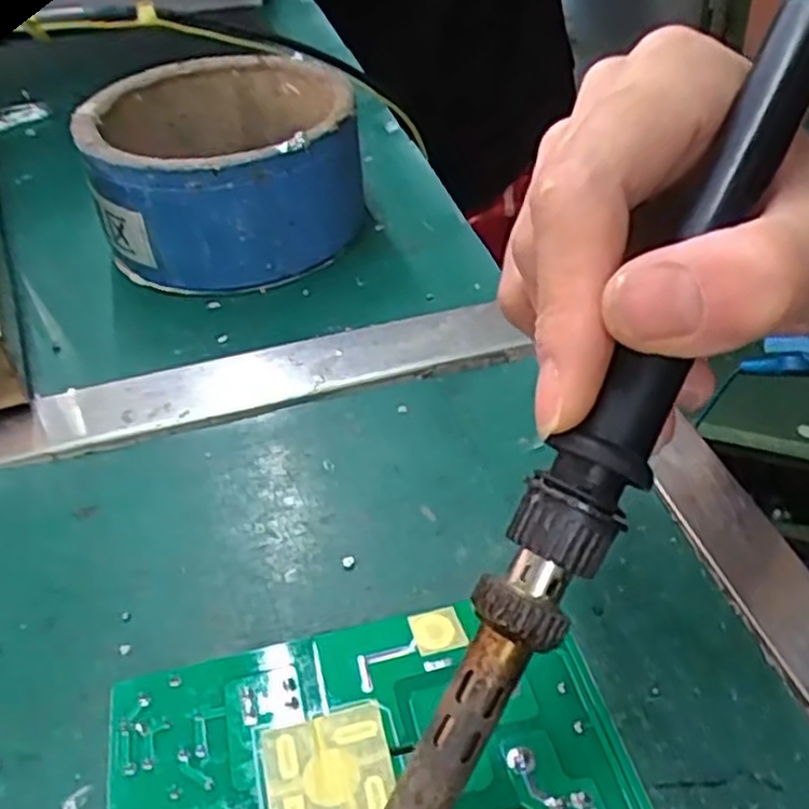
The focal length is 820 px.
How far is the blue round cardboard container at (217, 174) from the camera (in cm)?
37.4
